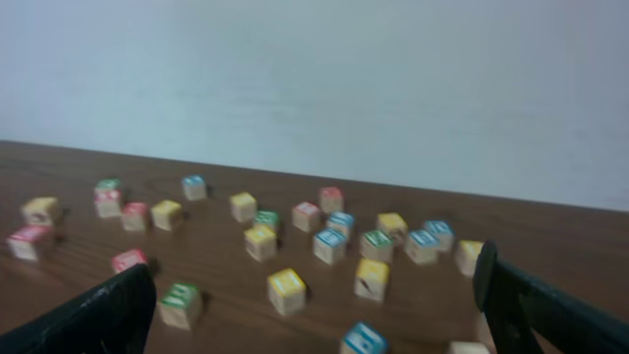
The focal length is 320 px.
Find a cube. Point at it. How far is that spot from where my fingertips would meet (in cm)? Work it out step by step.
Where the fingertips would meet: pixel (310, 292), depth ≈ 9.5 cm
Cube: pixel (371, 274), depth ≈ 35.8 cm
Forward = object depth - fingertip depth = 35.8 - 9.5 = 26.3 cm
Right of the fingertips ≈ 6.8 cm
Down from the fingertips ≈ 7.7 cm
Straight-line distance = sqrt(forward^2 + right^2 + down^2) = sqrt(26.3^2 + 6.8^2 + 7.7^2) = 28.2 cm
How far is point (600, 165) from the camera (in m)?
0.527
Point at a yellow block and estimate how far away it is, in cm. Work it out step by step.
Location: (285, 280)
Edge pixels: (273, 287), (299, 278)
Size in the image = sqrt((299 - 273)^2 + (287 - 278)^2) = 28 px
Physical size ≈ 3.0 cm
Distance from the camera = focal length * physical size / size in the image = 320 * 3.0 / 28 = 34.3 cm
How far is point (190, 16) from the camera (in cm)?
55.5
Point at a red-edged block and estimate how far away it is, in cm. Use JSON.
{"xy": [132, 254], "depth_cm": 37.9}
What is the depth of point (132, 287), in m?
0.079
